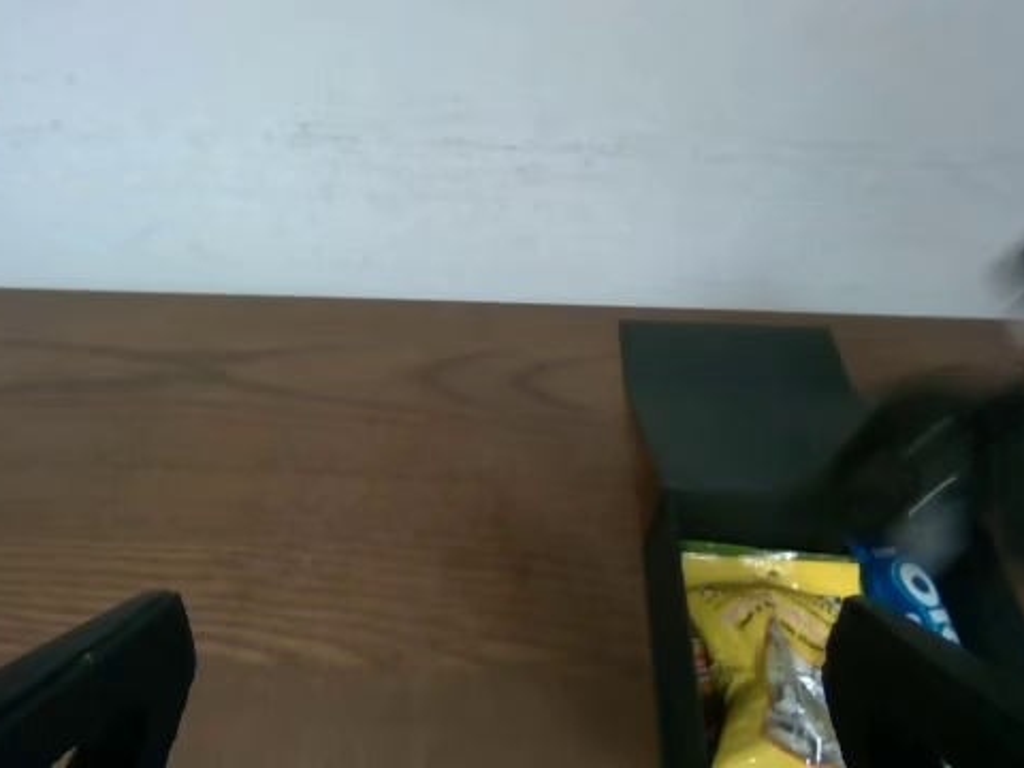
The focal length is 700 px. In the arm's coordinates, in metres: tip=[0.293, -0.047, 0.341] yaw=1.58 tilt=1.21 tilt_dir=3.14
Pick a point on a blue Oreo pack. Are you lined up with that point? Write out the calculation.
Blue Oreo pack: at (894, 579)
Going straight down, the gripper lands: below the image
Offset right in the image ≈ 0.260 m
Offset up in the image ≈ 0.171 m
Image right, in the arm's axes = (cos(yaw), sin(yaw)) = (cos(1.58), sin(1.58)) = (-0.009, 1.000)
Image up, in the arm's axes = (-sin(yaw), cos(yaw)) = (-1.000, -0.009)
Move = offset right × image right + offset up × image up = 0.260 × (-0.009, 1.000) + 0.171 × (-1.000, -0.009) = (-0.173, 0.258) m
New position = tip + move = (0.293, -0.047) + (-0.173, 0.258) = (0.120, 0.211) m
Length of the move = √((-0.173)² + 0.258²) = 0.311 m
Lined up (within 0.02 m)? 0.311 ≥ 0.02, so no
